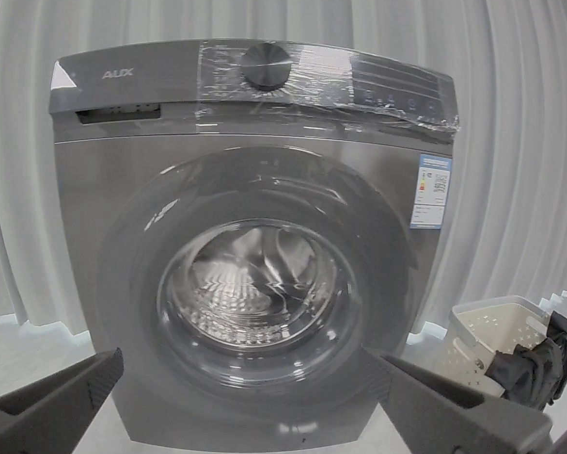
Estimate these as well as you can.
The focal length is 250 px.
Input: how far away is the spot at <394, 141> from the camera in this shot
(Unit: mm)
Output: roughly 328 mm
Input: how far away is the spot at <36, 204> from the camera in this shot
(Unit: mm)
Output: roughly 590 mm
Input: how far away is the spot at <196, 139> from the camera in this shot
(Unit: mm)
Output: roughly 282 mm
